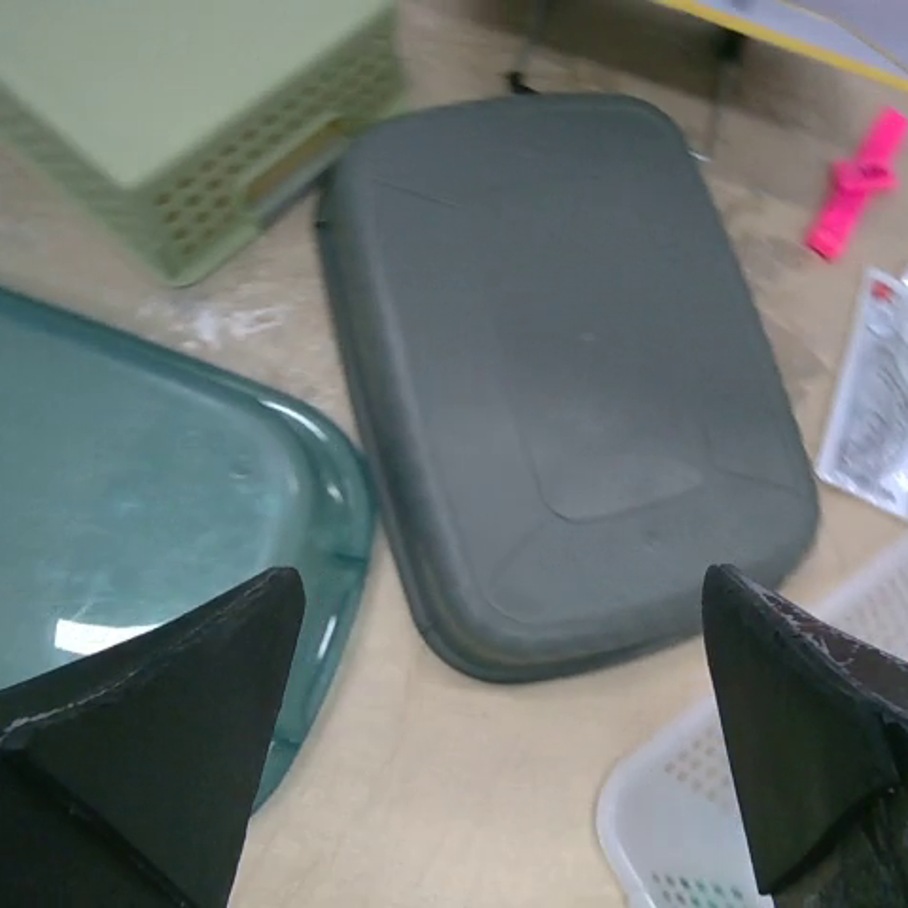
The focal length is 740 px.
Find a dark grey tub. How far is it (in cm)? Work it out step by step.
Position in the image: (560, 377)
Endpoints: (360, 434), (756, 314)
Span in pixels = sqrt((756 - 360)**2 + (434 - 314)**2) = 414 px
Real span ~ 24.2 cm
Distance = focal length * real span / span in pixels = 740 * 24.2 / 414 = 43.3 cm
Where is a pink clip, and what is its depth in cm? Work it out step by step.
Position in the image: (857, 180)
Endpoints: (833, 164), (875, 196)
Span in pixels = sqrt((875 - 833)**2 + (196 - 164)**2) = 53 px
Real span ~ 4.0 cm
Distance = focal length * real span / span in pixels = 740 * 4.0 / 53 = 55.8 cm
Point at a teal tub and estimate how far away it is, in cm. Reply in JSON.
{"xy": [97, 513], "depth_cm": 38.8}
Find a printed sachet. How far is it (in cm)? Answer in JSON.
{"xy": [891, 388], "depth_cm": 51.8}
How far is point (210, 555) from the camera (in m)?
0.395
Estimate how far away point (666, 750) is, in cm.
42.5
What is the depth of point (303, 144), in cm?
43.4
